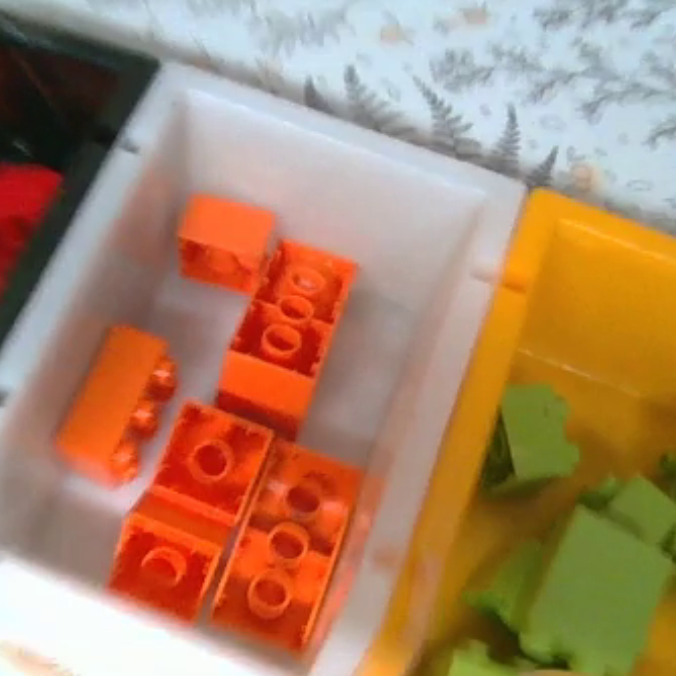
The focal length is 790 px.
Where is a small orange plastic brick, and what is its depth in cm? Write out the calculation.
Position in the image: (112, 413)
Edges: (82, 389), (157, 422)
Apparent size = √((157 − 82)² + (422 − 389)²) = 82 px
Actual size ≈ 2.7 cm
Depth = focal length × actual size / apparent size = 790 × 2.7 / 82 = 26.0 cm
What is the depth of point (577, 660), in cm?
22.2
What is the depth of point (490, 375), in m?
0.216
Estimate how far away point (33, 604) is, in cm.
22.9
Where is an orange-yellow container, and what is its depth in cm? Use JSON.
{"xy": [666, 341], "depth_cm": 25.8}
